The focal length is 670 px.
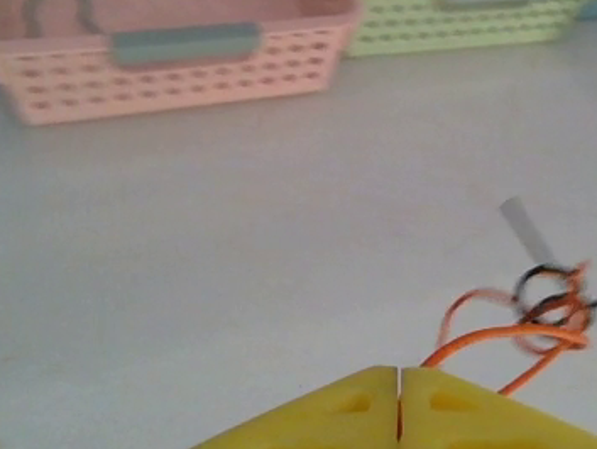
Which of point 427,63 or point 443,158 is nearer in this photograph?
point 443,158

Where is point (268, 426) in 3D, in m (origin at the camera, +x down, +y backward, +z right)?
(0.022, -0.078, -0.003)

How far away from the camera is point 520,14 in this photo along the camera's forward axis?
466 mm

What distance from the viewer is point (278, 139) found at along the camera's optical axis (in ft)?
1.43

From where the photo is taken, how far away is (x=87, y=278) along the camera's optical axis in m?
0.38

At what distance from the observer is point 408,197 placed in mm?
428

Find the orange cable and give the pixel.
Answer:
(492,338)

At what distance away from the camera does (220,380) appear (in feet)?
1.19

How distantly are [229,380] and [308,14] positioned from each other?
254mm

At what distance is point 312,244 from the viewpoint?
40.4 centimetres

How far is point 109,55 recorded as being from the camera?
0.35 meters

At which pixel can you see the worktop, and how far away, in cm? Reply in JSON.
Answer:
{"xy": [190, 258], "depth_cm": 39.2}

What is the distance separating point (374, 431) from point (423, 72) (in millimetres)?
434

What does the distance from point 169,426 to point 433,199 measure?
0.671 ft

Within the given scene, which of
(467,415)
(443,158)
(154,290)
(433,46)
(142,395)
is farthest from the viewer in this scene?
(433,46)

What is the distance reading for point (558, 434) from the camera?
0.232ft

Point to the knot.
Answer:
(552, 312)

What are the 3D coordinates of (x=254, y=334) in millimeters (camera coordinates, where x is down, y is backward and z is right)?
(59, -376, -23)

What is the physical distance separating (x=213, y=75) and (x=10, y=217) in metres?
0.14

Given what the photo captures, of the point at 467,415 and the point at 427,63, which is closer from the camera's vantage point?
the point at 467,415
